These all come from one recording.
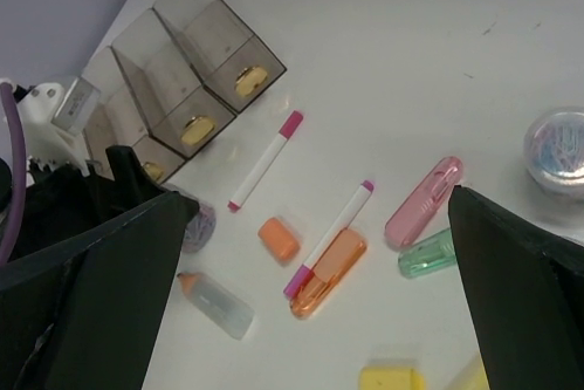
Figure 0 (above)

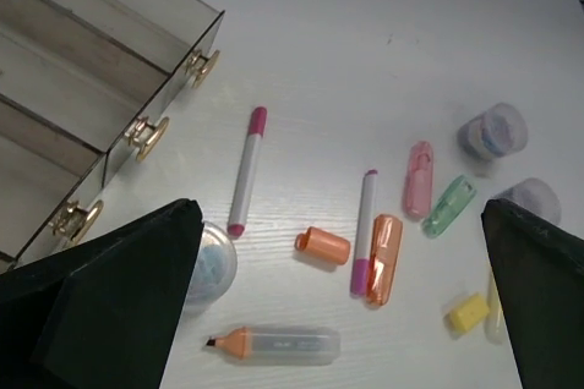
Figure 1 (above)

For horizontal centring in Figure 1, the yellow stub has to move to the left.
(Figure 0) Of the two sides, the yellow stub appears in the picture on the right.
